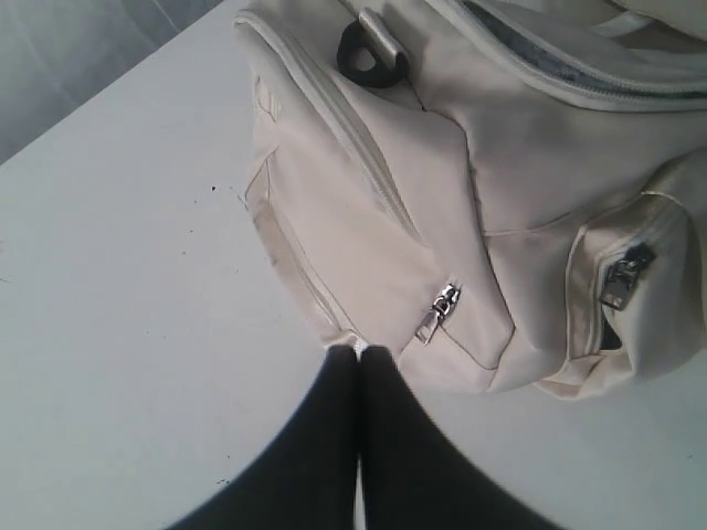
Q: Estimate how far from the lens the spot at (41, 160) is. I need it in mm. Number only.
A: 613
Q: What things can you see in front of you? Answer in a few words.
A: A pale bag with zippers, a white surface, and dark gripper fingers.
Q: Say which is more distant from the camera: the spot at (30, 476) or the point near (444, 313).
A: spot at (30, 476)
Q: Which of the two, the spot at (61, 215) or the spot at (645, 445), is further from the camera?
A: spot at (61, 215)
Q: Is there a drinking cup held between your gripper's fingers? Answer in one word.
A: No
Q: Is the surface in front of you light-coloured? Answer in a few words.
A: Yes, it's whitish.
